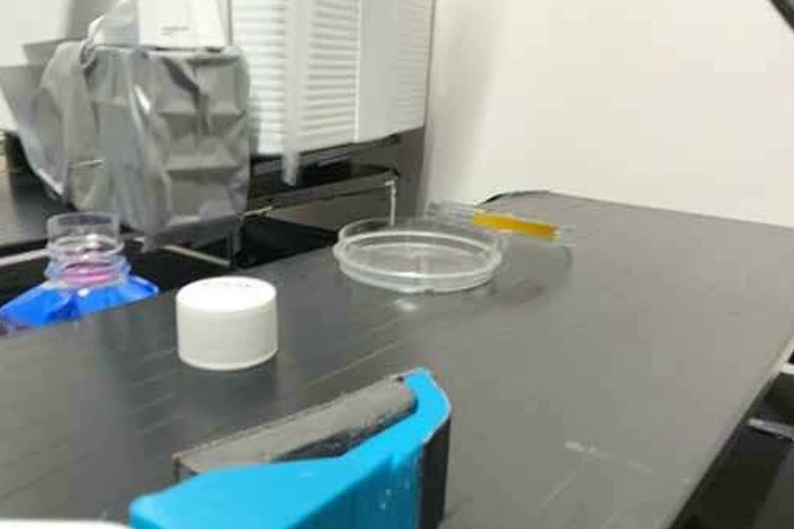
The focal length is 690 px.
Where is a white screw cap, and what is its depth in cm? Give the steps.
Pixel: (229, 323)
Edges: (176, 323), (278, 323)
Size in pixels = 278 - 176 = 102 px
Physical size ≈ 3.9 cm
Distance = focal length × physical size / size in pixels = 690 × 3.9 / 102 = 26.4 cm
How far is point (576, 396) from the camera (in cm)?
24.8
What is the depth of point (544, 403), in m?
0.244
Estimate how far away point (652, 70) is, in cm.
67.2
